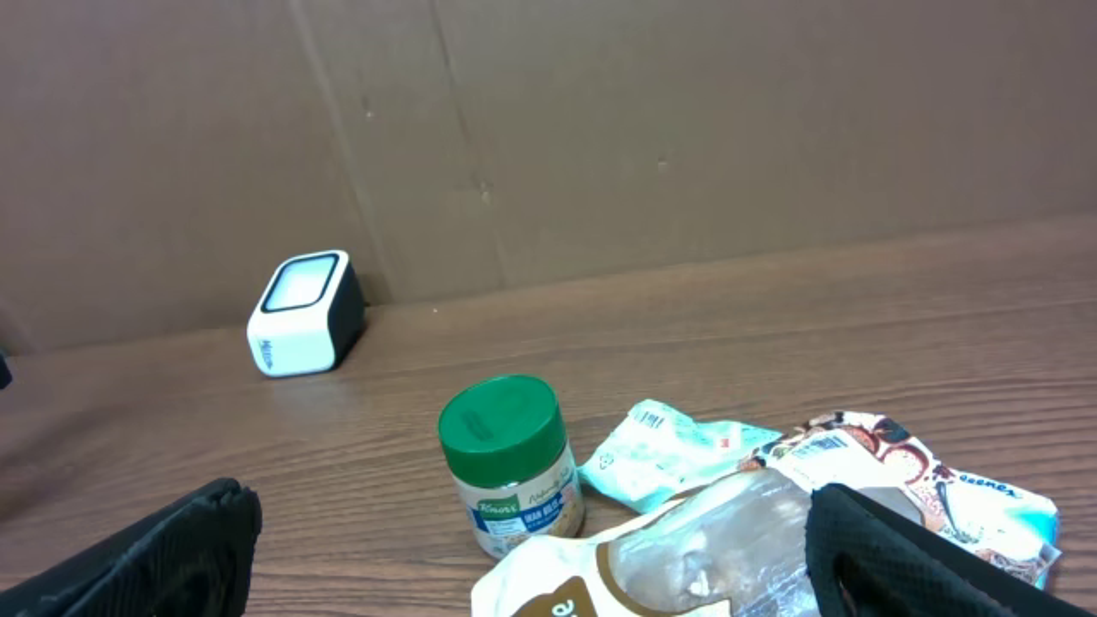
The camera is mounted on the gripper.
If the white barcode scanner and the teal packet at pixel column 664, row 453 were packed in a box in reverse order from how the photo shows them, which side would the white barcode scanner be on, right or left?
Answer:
right
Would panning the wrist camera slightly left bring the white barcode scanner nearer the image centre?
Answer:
yes
